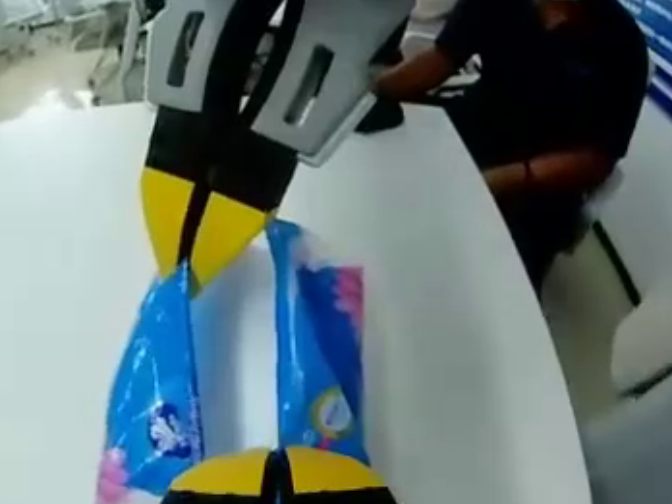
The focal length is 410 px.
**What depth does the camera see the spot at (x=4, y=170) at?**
15.8 in

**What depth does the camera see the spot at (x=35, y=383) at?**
9.2 in

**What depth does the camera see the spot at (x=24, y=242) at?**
12.8 in

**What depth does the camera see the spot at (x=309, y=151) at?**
4.9 in

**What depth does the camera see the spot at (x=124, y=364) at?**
5.1 in

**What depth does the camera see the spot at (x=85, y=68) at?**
94.5 in

